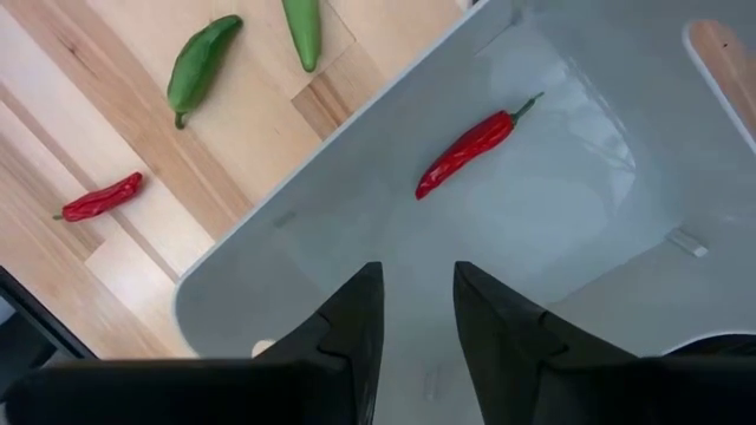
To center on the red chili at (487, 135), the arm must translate right.
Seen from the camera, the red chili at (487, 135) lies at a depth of seventeen centimetres.
